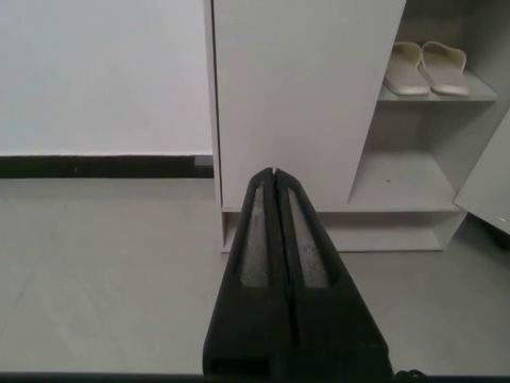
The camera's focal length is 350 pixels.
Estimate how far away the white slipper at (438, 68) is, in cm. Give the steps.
True span: about 9.3 cm
Endpoints: (420, 68), (463, 68)
Span in pixels = 463 - 420 = 43 px
Distance from the camera = focal length * true span / span in pixels = 350 * 9.3 / 43 = 75.7 cm
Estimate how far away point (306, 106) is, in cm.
59.2
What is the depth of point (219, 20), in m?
0.48
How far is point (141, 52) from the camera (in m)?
0.81
